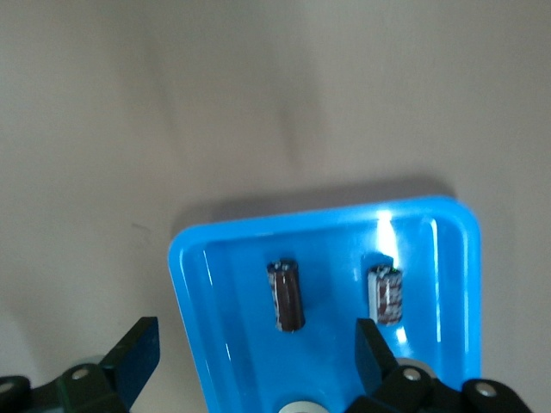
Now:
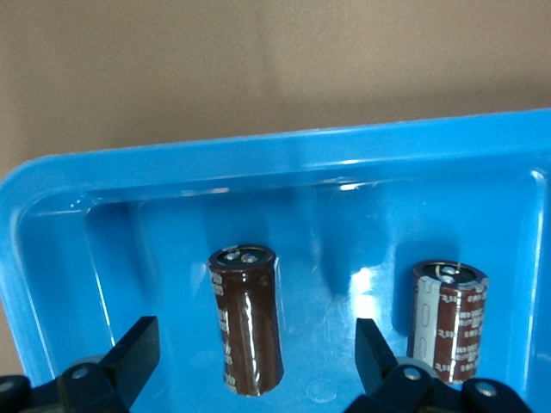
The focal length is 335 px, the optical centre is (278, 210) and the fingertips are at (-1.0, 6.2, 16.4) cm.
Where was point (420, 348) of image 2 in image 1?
[371, 309]
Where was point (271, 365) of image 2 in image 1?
[298, 316]
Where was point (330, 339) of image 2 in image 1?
[329, 306]
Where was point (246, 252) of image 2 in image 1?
[284, 263]
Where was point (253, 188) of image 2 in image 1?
[286, 233]
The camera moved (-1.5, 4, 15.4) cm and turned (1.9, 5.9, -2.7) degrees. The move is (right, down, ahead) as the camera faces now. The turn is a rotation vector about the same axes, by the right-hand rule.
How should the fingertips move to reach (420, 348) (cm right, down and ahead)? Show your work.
Same point in image 1: (371, 309)
Lens distortion: small
With the camera's turn undone = (371, 309) rotated by (-1.9, -5.9, 2.7) degrees = (331, 322)
Shift in x = 331 - 420 = -89 px
Pixels from centre = 331 - 278 = 53 px
Depth = (focal length * move right - pixels from centre * move ahead) / shift = (335 * (-1.5) - 53 * 15.4) / (-89) = (-502.5 - 816.2) / (-89) = -1318.7 / (-89) = 14.8 cm
Right of the camera ~ 6.4 cm
Down from the camera ~ 6.2 cm
From the fingertips = (right, down, depth) - fingertips = (6.4, 6.2, 14.8) - (-1.0, 6.2, 16.4) = (7.4, 0.0, -1.6) cm
Between the fingers? no
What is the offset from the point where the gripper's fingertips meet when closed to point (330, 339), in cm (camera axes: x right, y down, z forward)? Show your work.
Same point in image 1: (329, 306)
Lens distortion: small
With the camera's turn undone = (329, 306) rotated by (-1.9, -5.9, 2.7) degrees = (290, 319)
Shift in x = 290 - 330 = -40 px
Pixels from centre = 290 - 278 = 12 px
Depth = (focal length * move right - pixels from centre * move ahead) / shift = (335 * (-1.5) - 12 * 15.4) / (-40) = (-502.5 - 184.8) / (-40) = -687.3 / (-40) = 17.2 cm
Right of the camera = (x - centre x) * depth / focal length = (330 - 278) * 17.2 / 335 = 2.7 cm
Down from the camera = (y - centre y) * depth / focal length = (339 - 210) * 17.2 / 335 = 6.6 cm
From the fingertips = (right, down, depth) - fingertips = (2.7, 6.6, 17.2) - (-1.0, 6.2, 16.4) = (3.7, 0.4, 0.8) cm
Between the fingers? maybe
